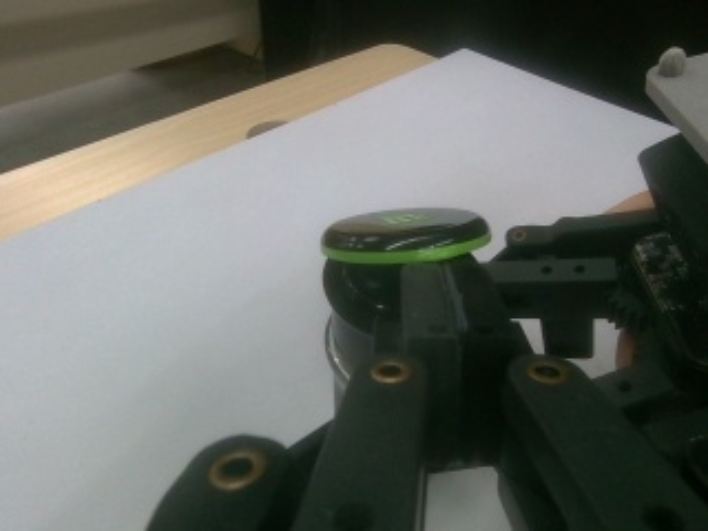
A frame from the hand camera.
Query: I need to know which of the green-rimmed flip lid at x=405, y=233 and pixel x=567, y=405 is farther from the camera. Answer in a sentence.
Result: The green-rimmed flip lid at x=405, y=233 is the more distant one.
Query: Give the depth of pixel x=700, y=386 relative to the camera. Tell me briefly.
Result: Somewhere near 10.7 cm.
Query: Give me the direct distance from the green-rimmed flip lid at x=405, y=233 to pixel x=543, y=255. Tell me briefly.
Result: roughly 6.9 cm
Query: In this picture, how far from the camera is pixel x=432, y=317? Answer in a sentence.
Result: Its depth is about 8.3 cm.
